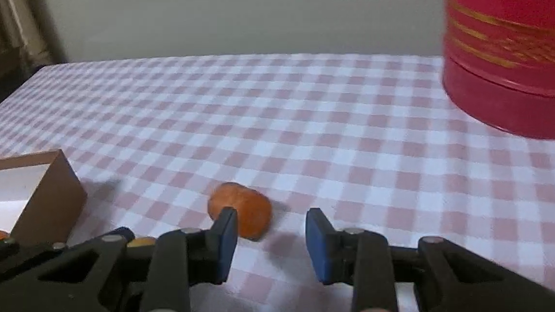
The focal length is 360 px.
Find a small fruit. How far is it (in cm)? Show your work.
Location: (250, 204)
Edge pixels: (212, 192), (268, 225)
Span in pixels = √((268 - 212)² + (225 - 192)²) = 65 px
Real span ≈ 3.5 cm
Depth = focal length · real span / span in pixels = 360 · 3.5 / 65 = 19.4 cm
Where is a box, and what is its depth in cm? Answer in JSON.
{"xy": [32, 198], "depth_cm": 18.7}
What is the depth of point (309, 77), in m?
0.337
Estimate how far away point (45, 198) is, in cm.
20.1
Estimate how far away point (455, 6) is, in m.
0.227
